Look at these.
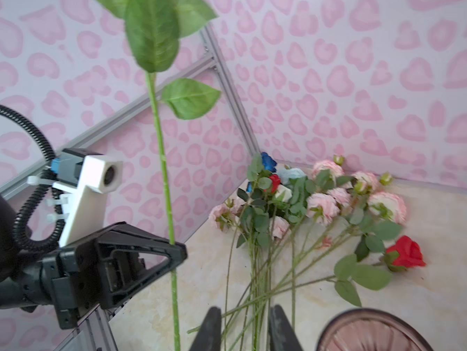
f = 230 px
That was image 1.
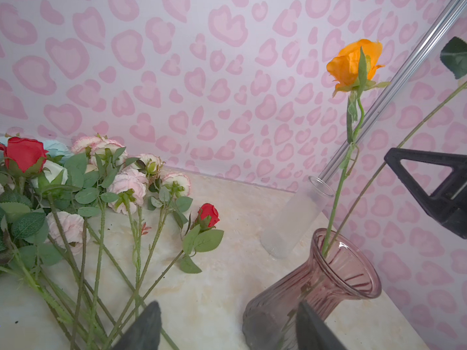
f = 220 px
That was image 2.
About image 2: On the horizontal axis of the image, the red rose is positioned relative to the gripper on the left.
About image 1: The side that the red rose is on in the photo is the right.
